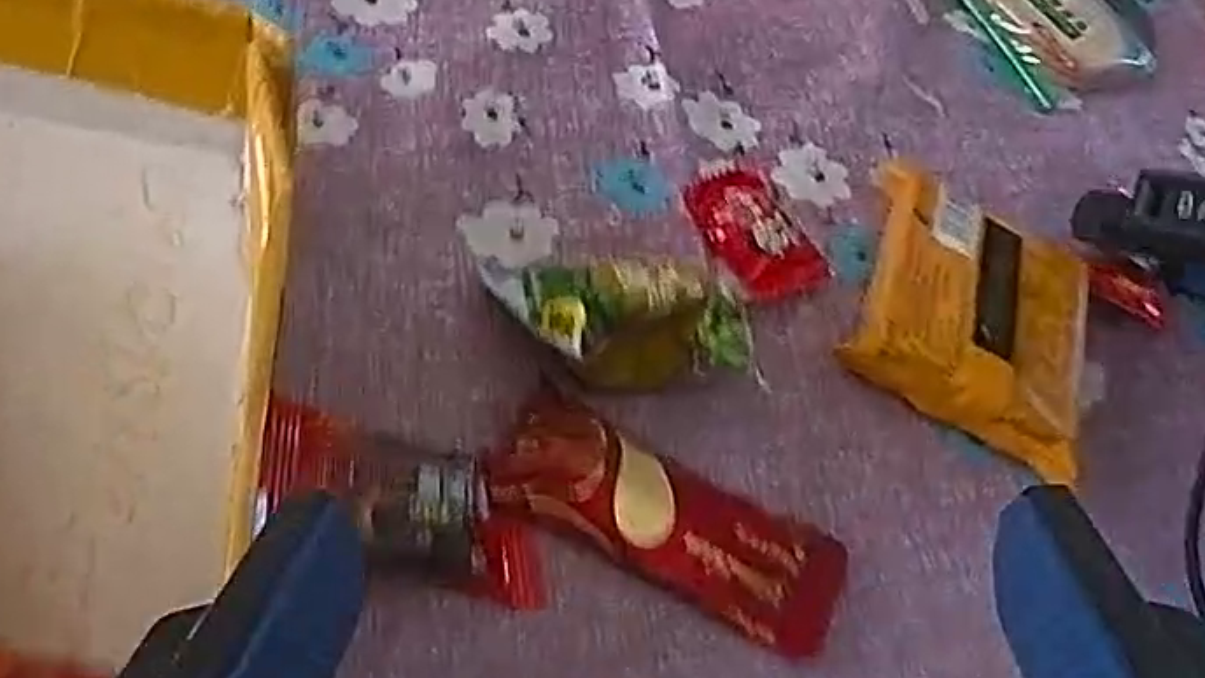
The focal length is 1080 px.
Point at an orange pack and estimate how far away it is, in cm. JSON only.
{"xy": [967, 323], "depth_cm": 29.6}
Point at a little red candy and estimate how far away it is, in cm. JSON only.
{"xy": [757, 226], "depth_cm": 29.7}
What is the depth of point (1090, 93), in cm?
44.5
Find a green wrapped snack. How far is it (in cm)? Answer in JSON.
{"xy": [633, 314], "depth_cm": 24.2}
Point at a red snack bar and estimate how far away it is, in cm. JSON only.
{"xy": [678, 515], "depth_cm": 23.4}
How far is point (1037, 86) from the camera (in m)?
0.431
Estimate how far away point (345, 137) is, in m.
0.283
